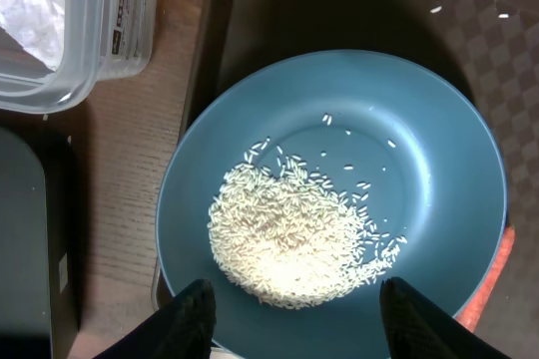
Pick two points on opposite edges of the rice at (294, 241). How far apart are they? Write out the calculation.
True span ≈ 9.5 cm
Opposite edges: (258, 298), (327, 190)
Span in the image = √((327 − 258)² + (298 − 190)²) = 128 px
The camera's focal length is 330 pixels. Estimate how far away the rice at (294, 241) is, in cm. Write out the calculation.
Depth = focal length × true span ÷ span in the image = 330 × 9.5 ÷ 128 = 24.5 cm
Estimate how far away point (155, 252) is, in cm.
22.6
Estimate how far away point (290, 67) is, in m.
0.16
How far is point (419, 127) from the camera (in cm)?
20.3
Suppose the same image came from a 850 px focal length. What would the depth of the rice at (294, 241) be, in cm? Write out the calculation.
Depth = focal length × true span ÷ span in the image = 850 × 9.5 ÷ 128 = 63.1 cm
